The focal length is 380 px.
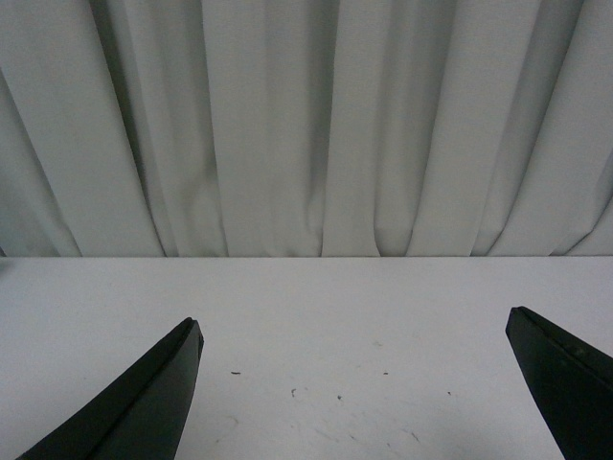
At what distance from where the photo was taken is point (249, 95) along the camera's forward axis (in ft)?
1.414

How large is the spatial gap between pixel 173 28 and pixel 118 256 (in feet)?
1.169

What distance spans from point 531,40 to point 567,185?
0.193m

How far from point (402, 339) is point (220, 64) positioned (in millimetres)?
370

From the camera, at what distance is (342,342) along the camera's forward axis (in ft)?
1.448

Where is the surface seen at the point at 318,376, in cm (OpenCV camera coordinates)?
(1.2, 14.9, 40.0)

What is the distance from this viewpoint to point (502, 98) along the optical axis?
0.416 meters

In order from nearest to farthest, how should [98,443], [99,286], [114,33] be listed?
[98,443]
[114,33]
[99,286]

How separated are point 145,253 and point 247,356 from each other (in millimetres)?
277

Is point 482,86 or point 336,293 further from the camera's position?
point 336,293

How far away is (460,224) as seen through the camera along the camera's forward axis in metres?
0.534

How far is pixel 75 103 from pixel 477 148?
480 millimetres

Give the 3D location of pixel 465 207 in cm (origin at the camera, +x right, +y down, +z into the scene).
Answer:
(21.4, -3.6, 51.1)

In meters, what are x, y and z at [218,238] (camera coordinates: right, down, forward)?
(-0.133, 0.005, 0.577)

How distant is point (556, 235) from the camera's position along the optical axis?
54.5 centimetres

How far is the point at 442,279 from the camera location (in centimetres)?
54.1

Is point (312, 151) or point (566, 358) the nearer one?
point (566, 358)

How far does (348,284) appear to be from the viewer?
0.536 metres

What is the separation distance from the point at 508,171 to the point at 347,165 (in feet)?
0.695

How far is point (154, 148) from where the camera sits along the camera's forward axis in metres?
0.476

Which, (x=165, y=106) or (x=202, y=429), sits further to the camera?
(x=165, y=106)

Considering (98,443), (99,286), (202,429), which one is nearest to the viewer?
(98,443)

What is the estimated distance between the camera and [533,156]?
47.1 centimetres
